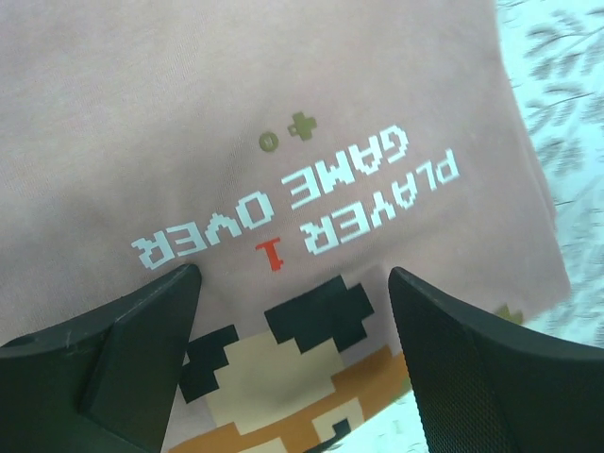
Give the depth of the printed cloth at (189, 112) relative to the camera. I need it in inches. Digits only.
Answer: 5.8
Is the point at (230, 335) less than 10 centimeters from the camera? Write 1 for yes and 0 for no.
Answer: 0
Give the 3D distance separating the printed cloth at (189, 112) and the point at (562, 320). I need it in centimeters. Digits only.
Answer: 23.2
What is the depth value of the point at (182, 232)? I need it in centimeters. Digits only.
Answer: 14.9
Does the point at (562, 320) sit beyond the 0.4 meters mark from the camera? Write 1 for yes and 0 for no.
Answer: 0
